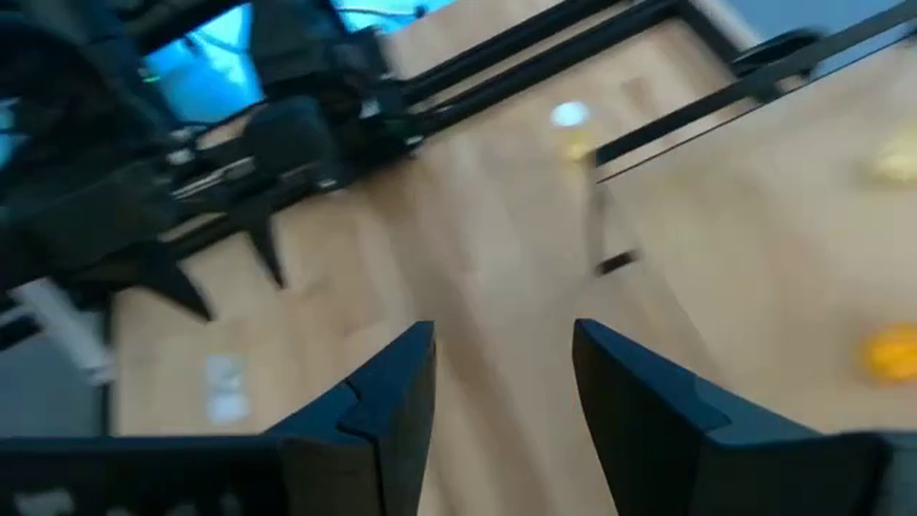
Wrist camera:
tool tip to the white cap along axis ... 34.0 cm
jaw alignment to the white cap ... 8.2 cm to the right; 3.1 cm up
